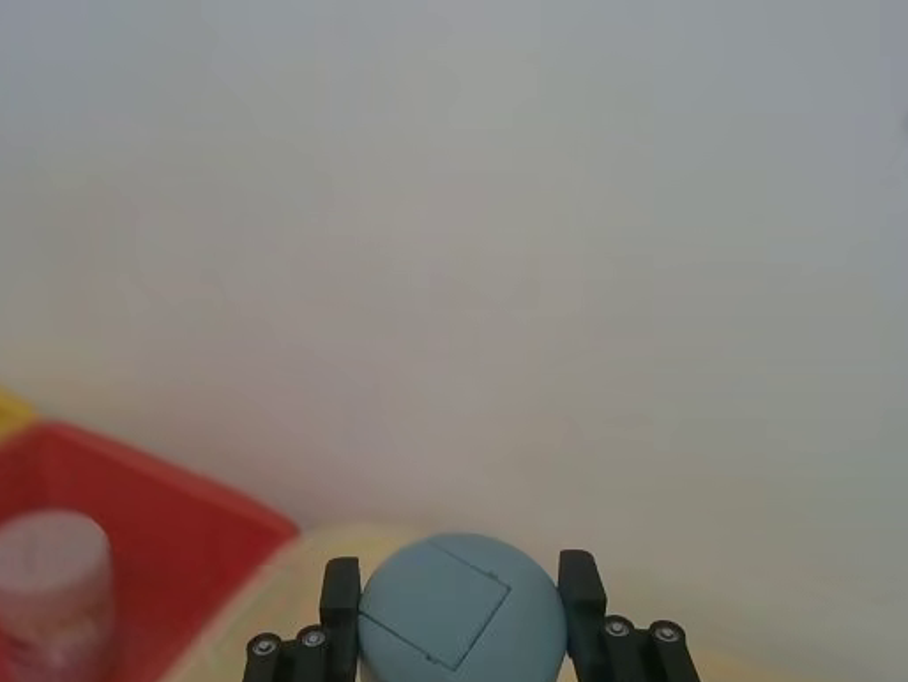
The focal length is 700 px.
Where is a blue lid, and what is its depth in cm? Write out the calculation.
Position in the image: (446, 622)
Edges: (359, 633), (564, 625)
Size in the image = sqrt((564 - 359)^2 + (633 - 625)^2) = 205 px
Physical size: about 4.6 cm
Depth = focal length * physical size / size in the image = 700 * 4.6 / 205 = 15.7 cm
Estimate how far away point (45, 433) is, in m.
0.39
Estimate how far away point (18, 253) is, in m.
0.46
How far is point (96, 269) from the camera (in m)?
0.44
